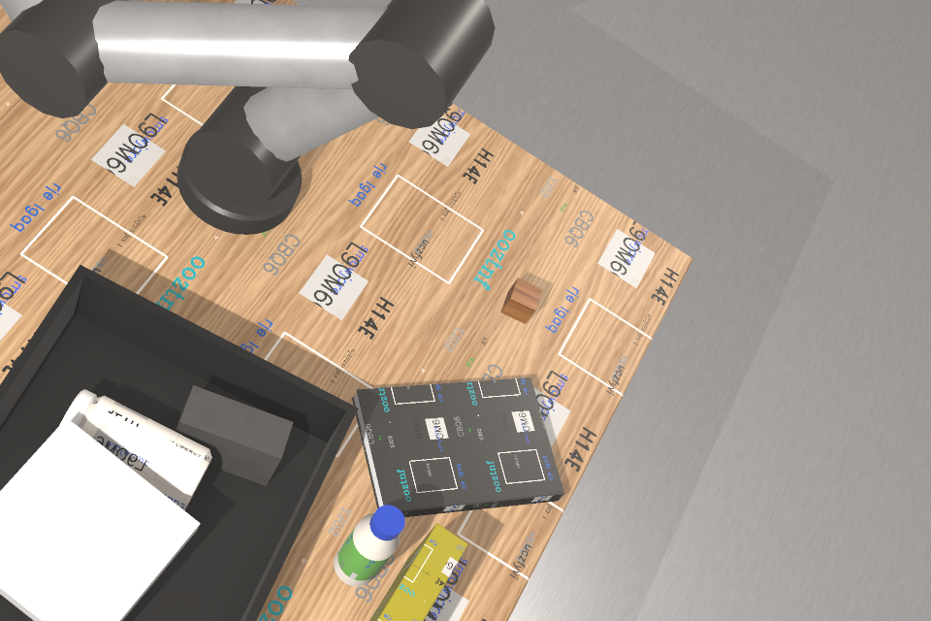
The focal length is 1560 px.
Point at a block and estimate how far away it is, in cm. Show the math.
Location: (522, 301)
Edges: (514, 317), (529, 283)
Size in the image = √((529 − 514)² + (317 − 283)²) = 37 px
True size ≈ 4.2 cm
Depth = focal length × true size / size in the image = 1560 × 4.2 / 37 = 177.1 cm
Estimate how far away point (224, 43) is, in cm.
141.0
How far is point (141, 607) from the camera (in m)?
1.421
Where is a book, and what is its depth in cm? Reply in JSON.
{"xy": [457, 446], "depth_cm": 160.2}
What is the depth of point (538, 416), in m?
1.655
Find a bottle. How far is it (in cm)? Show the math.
Location: (369, 545)
Edges: (352, 530), (388, 558)
Size in the image = √((388 − 352)² + (558 − 530)²) = 46 px
True size ≈ 4.2 cm
Depth = focal length × true size / size in the image = 1560 × 4.2 / 46 = 142.4 cm
